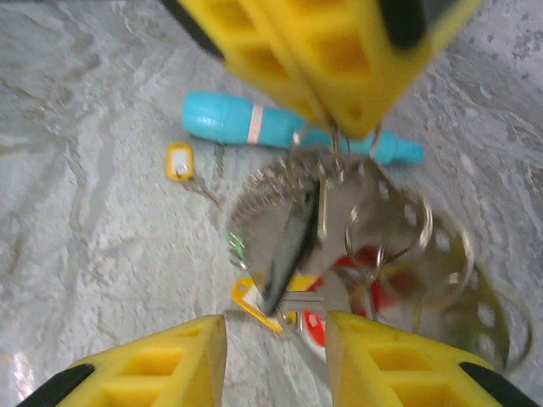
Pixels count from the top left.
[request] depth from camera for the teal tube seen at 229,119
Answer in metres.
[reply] around 0.29 metres
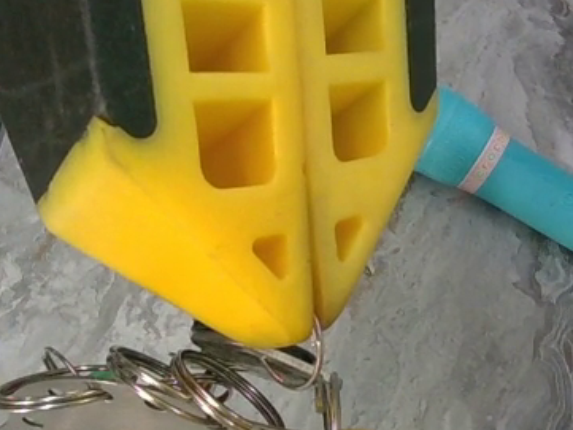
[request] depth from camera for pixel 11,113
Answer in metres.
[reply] around 0.09 metres
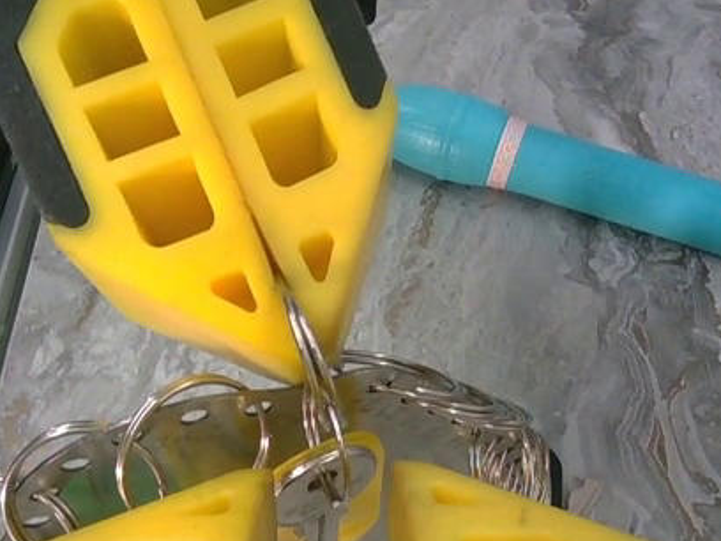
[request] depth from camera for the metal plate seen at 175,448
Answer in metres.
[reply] around 0.13 metres
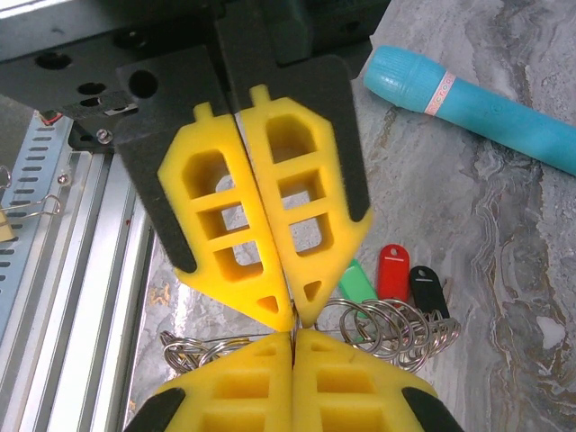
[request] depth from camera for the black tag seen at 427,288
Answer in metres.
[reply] around 0.24 metres
